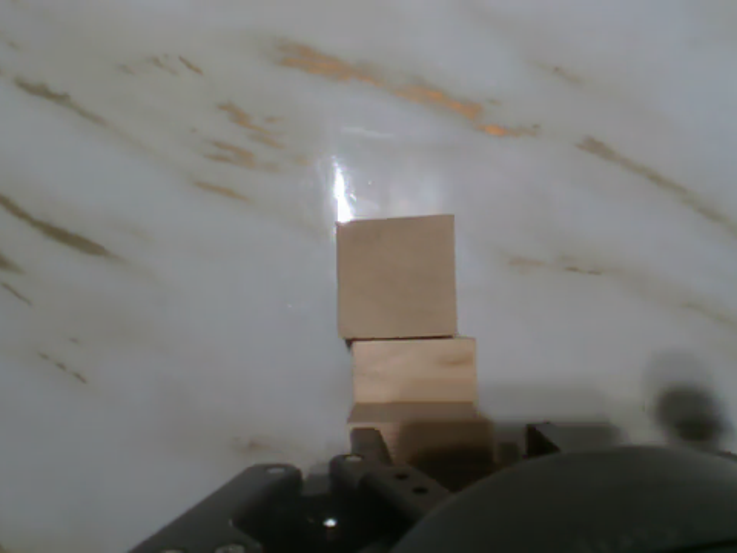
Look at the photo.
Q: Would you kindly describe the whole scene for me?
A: The camera looks down at a glossy whitish surface with brown and golden streaks. Light wooden block-like pieces sit near the middle, lined up toward the bottom of the view. Dark gripper parts fill the lower edge, and a bright reflection shines on the surface.
Q: Camera-to-counter at x=65, y=231 range? In millimetres, please.
A: 336
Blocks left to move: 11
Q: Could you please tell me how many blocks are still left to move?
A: 11 blocks
Q: What's the spatial distance between pixel x=390, y=157 and the counter at x=65, y=231? In millimetres, please.
A: 164
Q: Give an estimate of the distance between pixel x=148, y=437 and pixel x=567, y=191. In millimetres, please.
A: 231
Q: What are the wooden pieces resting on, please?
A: The wooden pieces are on a pale, marble-patterned surface.
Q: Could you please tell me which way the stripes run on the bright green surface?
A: The surface is whitish, not green.
